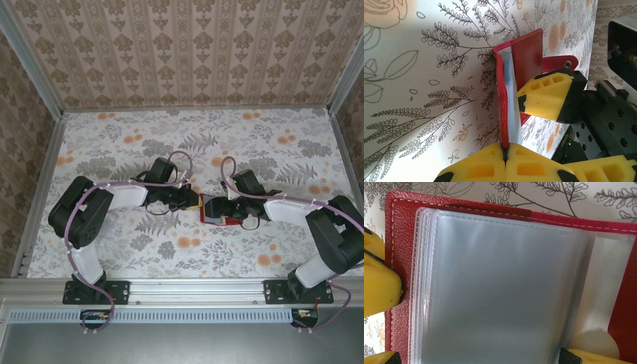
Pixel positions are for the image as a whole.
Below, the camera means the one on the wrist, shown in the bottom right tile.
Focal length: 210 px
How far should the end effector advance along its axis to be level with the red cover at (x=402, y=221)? 19 millimeters along the approach axis.
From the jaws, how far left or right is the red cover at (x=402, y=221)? Around 33 millimeters to the left.
